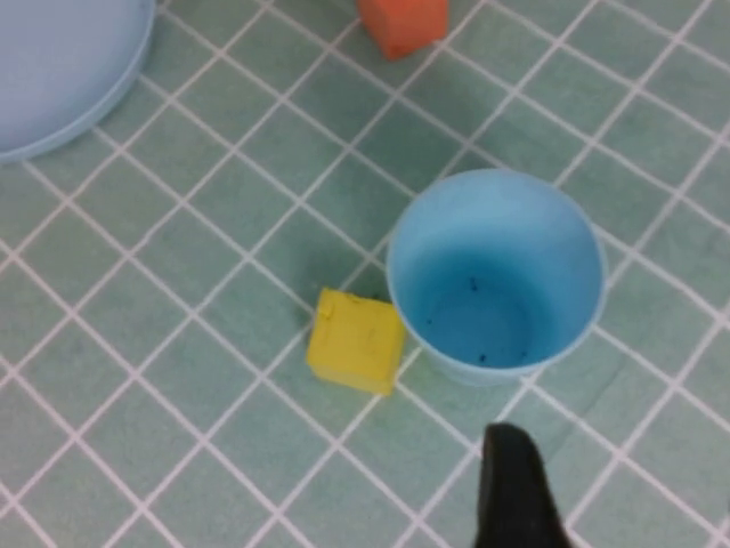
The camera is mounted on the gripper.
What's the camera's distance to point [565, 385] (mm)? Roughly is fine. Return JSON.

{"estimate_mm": 342}

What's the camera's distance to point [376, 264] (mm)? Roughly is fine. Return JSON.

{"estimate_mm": 372}

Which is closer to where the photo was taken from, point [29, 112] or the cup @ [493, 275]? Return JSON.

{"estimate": "cup @ [493, 275]"}

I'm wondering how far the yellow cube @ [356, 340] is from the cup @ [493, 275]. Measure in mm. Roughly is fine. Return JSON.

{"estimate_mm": 81}

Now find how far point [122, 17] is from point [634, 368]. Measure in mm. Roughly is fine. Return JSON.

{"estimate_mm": 358}

